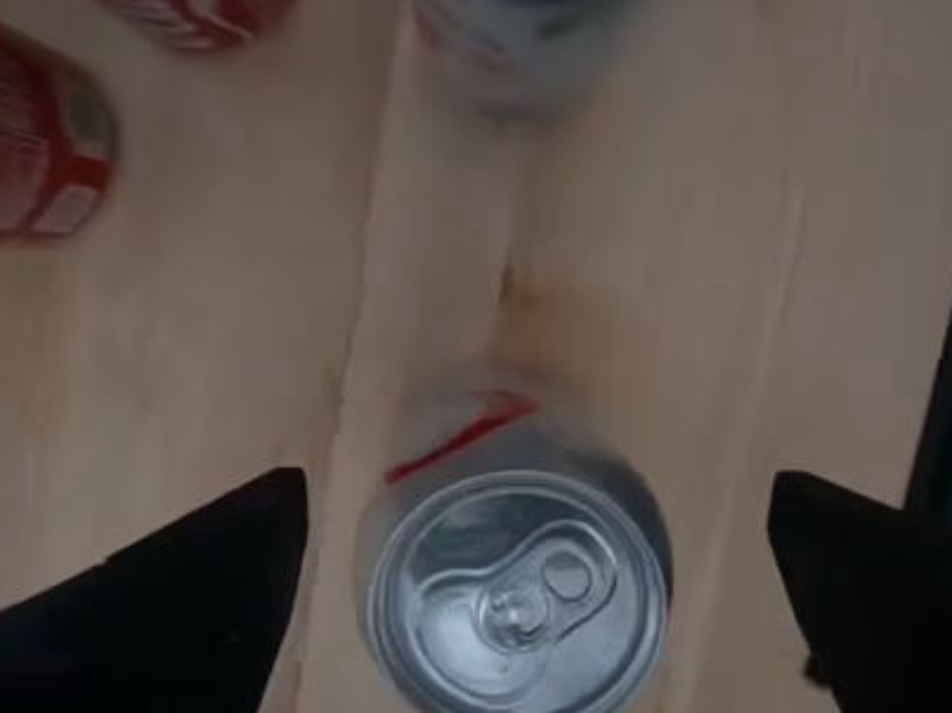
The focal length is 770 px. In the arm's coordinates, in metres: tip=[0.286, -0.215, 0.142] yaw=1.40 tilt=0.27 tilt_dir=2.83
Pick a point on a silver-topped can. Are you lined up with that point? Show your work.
Silver-topped can: pixel (518, 600)
Where the gripper would land: (527, 471)
Error right in the picture ≈ -0.002 m
Error up in the picture ≈ -0.023 m
Picture right, in the arm's axes = (cos(yaw), sin(yaw)) = (cos(1.40), sin(1.40)) = (0.170, 0.985)
Picture up, in the arm's axes = (-sin(yaw), cos(yaw)) = (-0.985, 0.170)
Move = error right * picture right + error up * picture up = -0.002 * (0.170, 0.985) + (-0.023) * (-0.985, 0.170) = (0.022, -0.006) m
Target = tip + move = (0.286, -0.215) + (0.022, -0.006) = (0.308, -0.221) m
Length of the move = sqrt(0.022^2 + (-0.006)^2) = 0.023 m
Lined up (within 0.02 m)? 0.023 >= 0.02, so no
